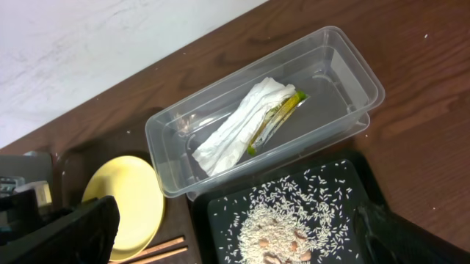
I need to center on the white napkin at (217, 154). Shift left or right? left
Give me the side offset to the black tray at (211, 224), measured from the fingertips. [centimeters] left by 3.8 cm
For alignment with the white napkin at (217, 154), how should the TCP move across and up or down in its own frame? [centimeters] left by 2.8 cm / down by 13.5 cm
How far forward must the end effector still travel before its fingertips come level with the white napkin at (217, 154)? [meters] 0.284 m
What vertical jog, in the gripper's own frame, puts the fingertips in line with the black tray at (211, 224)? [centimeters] down by 23.8 cm
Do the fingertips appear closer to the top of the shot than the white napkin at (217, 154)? no
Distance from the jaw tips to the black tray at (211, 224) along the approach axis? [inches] 8.9 in
